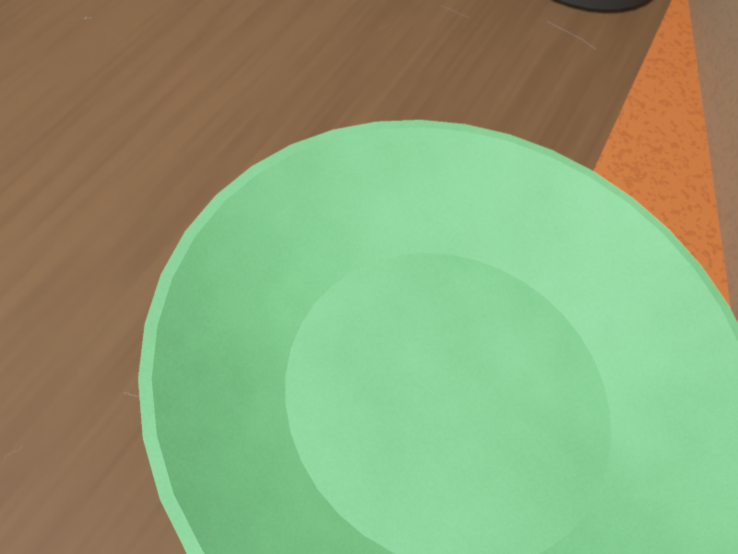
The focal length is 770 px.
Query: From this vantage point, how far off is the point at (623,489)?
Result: 20.6 cm.
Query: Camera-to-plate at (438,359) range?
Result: 21.8 cm.
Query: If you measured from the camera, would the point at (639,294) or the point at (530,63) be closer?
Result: The point at (639,294).
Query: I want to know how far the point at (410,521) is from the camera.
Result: 19.3 cm.
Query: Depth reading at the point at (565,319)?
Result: 23.4 cm.
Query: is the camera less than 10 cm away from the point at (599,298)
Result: No.
